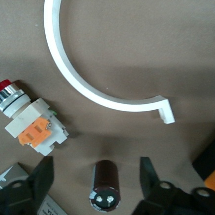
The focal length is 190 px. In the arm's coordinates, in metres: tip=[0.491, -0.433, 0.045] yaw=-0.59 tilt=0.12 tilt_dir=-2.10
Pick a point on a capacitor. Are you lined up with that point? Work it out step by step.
Capacitor: pixel (106, 185)
Going straight down, the gripper lands at: (98, 144)
Offset right in the image ≈ 0.009 m
Offset up in the image ≈ -0.022 m
Image right, in the arm's axes = (cos(yaw), sin(yaw)) = (cos(-0.59), sin(-0.59)) = (0.831, -0.556)
Image up, in the arm's axes = (-sin(yaw), cos(yaw)) = (0.556, 0.831)
Move = offset right · image right + offset up · image up = 0.009 · (0.831, -0.556) + (-0.022) · (0.556, 0.831) = (-0.005, -0.023) m
Target = tip + move = (0.491, -0.433) + (-0.005, -0.023) = (0.486, -0.456) m
Length of the move = √((-0.005)² + (-0.023)²) = 0.024 m
Lined up (within 0.02 m)? 0.024 ≥ 0.02, so no
